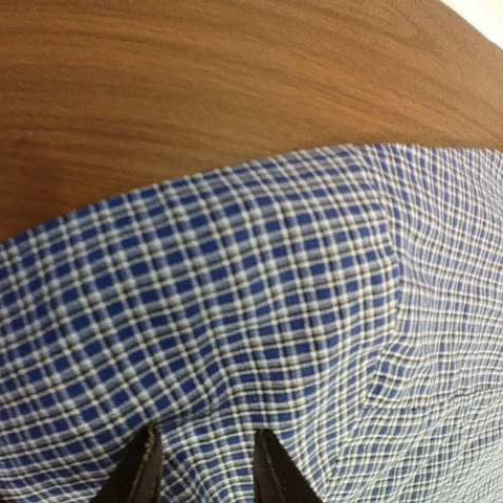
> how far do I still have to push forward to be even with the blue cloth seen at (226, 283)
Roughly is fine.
2 centimetres
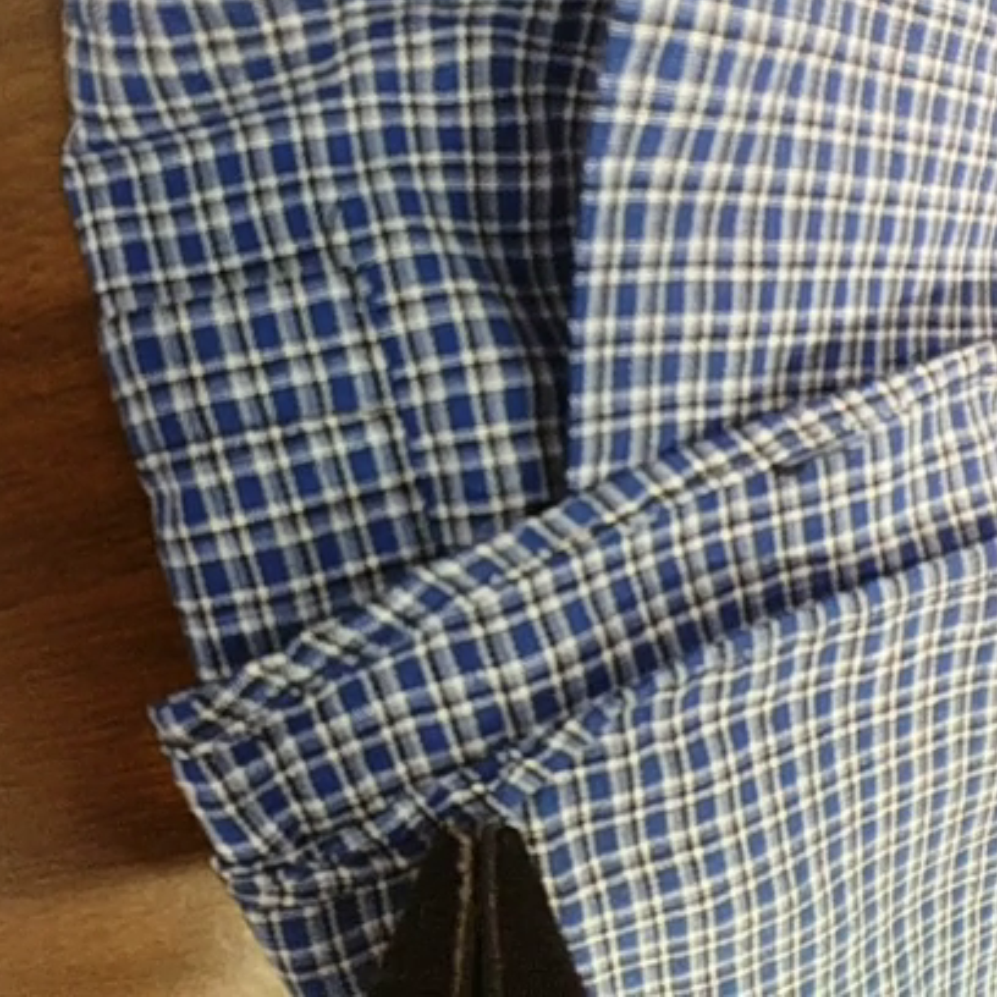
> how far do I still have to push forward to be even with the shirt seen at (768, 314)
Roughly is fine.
4 centimetres
